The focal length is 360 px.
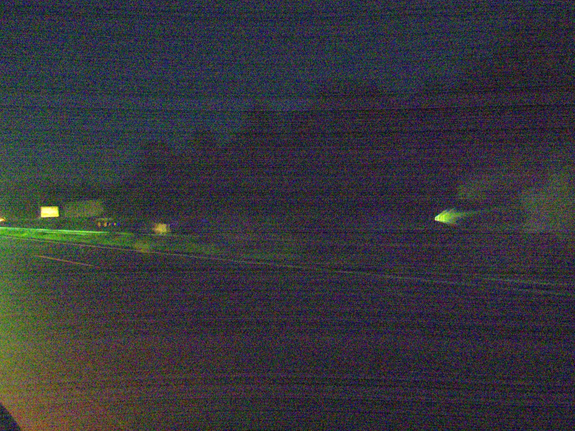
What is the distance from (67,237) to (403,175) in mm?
29199

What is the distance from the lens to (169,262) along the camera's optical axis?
1217 centimetres

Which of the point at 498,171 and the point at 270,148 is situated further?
the point at 270,148

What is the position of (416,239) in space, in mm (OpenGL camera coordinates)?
(3964, -701, -11365)

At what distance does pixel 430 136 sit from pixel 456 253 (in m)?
26.9

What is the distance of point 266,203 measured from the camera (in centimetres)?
4591

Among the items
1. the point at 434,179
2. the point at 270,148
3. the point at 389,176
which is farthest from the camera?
the point at 270,148

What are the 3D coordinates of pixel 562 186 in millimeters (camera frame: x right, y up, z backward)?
(20024, 2047, -27503)

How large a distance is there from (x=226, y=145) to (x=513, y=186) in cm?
4039

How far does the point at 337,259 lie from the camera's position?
11944mm

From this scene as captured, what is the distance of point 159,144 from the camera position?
71337 millimetres

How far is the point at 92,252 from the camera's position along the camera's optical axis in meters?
16.3

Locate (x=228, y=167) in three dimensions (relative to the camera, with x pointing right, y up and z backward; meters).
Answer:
(-8.32, 6.44, -49.45)

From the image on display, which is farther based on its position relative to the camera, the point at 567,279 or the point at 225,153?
the point at 225,153

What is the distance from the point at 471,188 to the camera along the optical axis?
31930 mm

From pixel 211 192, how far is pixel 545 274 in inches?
1824

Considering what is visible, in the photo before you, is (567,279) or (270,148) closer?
(567,279)

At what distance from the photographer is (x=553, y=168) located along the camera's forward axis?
2876 cm

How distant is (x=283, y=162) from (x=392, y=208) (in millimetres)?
14065

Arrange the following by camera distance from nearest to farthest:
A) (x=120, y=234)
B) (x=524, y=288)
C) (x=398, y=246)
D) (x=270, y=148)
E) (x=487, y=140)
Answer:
(x=524, y=288)
(x=398, y=246)
(x=120, y=234)
(x=487, y=140)
(x=270, y=148)

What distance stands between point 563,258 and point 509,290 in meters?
2.70

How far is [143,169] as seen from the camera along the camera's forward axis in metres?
70.4

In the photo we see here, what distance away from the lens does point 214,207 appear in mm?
52420
